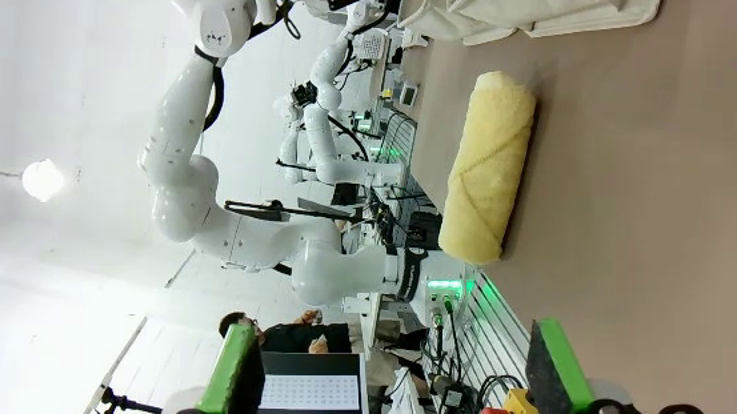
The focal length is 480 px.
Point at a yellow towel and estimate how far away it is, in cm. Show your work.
Location: (489, 164)
Edges: (464, 261), (510, 77)
Span in pixels = sqrt((510 - 464)**2 + (261 - 77)**2) = 190 px
Real span ~ 22.7 cm
Depth = focal length * real span / span in pixels = 480 * 22.7 / 190 = 57.3 cm
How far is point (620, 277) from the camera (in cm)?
35.3
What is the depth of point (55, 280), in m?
3.575
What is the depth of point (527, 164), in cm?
56.4
